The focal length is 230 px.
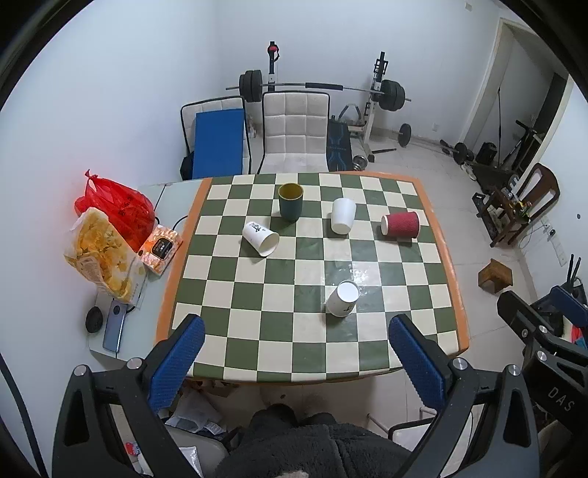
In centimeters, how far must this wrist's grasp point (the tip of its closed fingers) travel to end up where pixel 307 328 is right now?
42.8

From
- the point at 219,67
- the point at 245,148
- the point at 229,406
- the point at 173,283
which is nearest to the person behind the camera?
the point at 173,283

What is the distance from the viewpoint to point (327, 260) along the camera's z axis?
0.629 m

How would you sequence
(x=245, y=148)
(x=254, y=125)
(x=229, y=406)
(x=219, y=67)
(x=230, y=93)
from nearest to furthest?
(x=229, y=406) → (x=245, y=148) → (x=219, y=67) → (x=230, y=93) → (x=254, y=125)

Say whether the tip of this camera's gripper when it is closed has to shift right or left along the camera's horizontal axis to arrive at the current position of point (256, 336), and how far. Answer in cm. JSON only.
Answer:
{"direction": "left", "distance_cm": 9.6}

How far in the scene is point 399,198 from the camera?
77.8cm

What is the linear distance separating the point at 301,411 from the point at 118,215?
3.891ft

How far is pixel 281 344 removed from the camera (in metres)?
0.504

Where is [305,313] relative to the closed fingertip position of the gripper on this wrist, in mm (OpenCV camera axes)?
(25, 127, 416)

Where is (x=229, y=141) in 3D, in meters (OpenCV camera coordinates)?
(-0.379, -0.616, 1.155)

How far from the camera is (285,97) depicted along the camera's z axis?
112.3 centimetres

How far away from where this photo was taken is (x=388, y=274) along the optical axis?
60.8 centimetres

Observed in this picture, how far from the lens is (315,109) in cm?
118.0

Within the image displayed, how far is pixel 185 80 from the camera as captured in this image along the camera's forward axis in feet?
3.359

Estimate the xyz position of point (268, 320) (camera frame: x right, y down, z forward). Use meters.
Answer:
(-0.067, 0.176, 0.536)

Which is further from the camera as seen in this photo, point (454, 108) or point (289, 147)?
point (454, 108)

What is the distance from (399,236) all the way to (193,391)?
1.133 m

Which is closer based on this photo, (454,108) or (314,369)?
(314,369)

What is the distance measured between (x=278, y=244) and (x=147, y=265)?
39.9 centimetres

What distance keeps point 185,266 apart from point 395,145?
8.812 ft

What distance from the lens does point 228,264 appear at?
61.7 cm

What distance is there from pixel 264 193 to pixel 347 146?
4.907 ft

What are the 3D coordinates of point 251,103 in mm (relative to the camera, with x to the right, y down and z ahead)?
(-459, -1514, 1974)

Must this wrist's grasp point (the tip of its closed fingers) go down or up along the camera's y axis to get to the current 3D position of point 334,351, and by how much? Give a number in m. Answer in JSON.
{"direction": "down", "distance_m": 0.211}

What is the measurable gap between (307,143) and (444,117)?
87.69 inches

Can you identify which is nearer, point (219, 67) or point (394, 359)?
point (394, 359)

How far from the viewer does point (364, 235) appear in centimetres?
67.8
